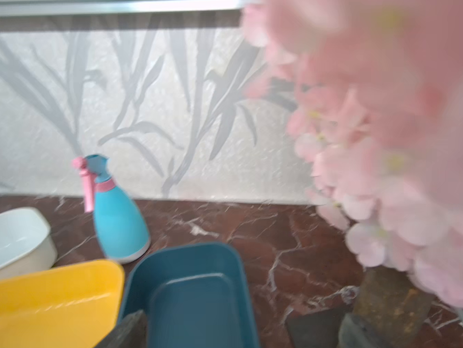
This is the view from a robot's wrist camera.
(1) distance left right from fingers to the dark blue bin at pixel (x=186, y=285)? (Unit: inches)
Solution: Left: 3.7 inches.
(2) How far must the end effector move forward until its tips are level with the yellow bin at pixel (x=10, y=332)? (Unit: inches)
Solution: 5.7 inches.
(3) Tell me whether the yellow bin at pixel (x=10, y=332) is left or right of the end effector.
Solution: Left.
(4) Advance the TCP 4 inches along its approach direction: would it remain short of the dark blue bin at pixel (x=186, y=285)? True or false?
Solution: True.
(5) Tell me whether the yellow bin at pixel (x=10, y=332) is above or below the gripper axis in the wrist view, and how far. (Unit: inches)
Solution: Down: 8.9 inches.
